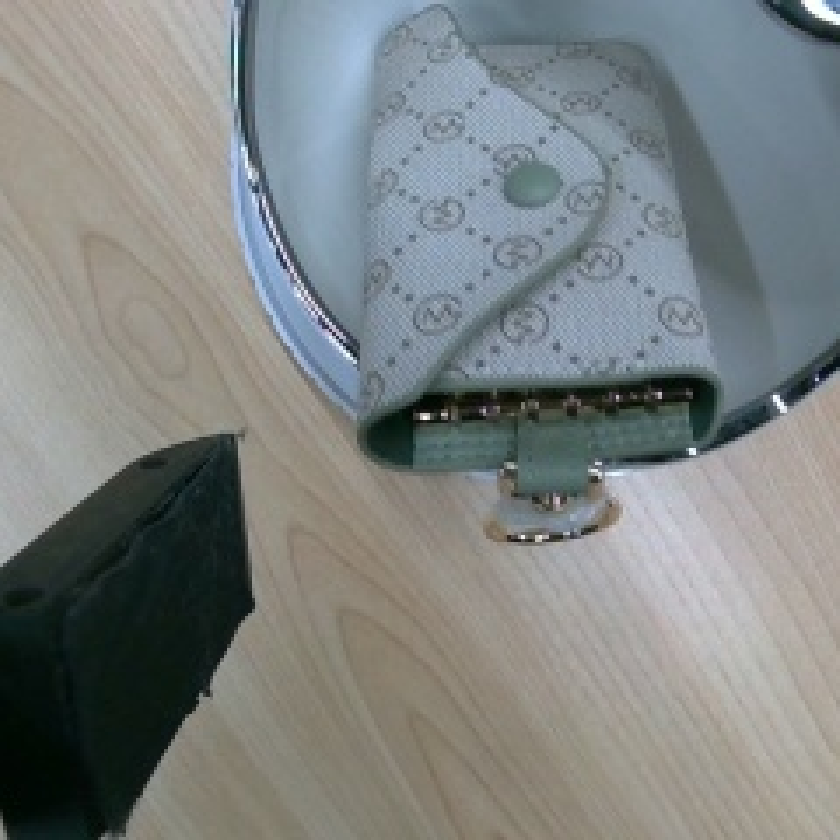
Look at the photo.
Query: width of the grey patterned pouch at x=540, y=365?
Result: About 59 mm
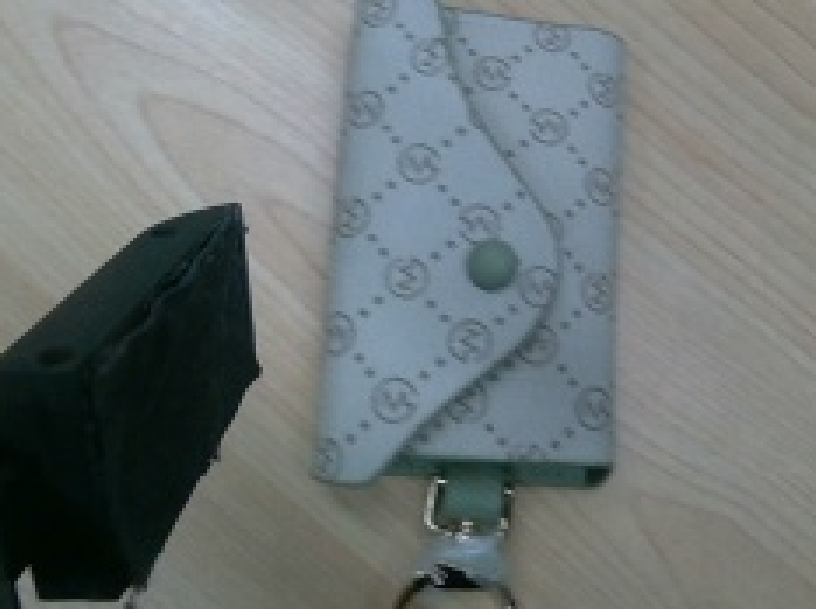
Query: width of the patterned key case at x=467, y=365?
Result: About 61 mm
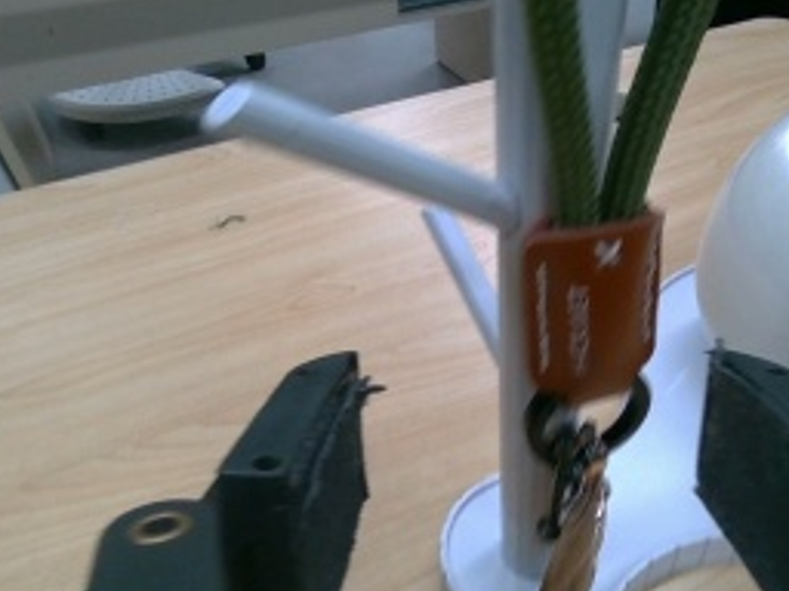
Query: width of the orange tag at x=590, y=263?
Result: About 23 mm
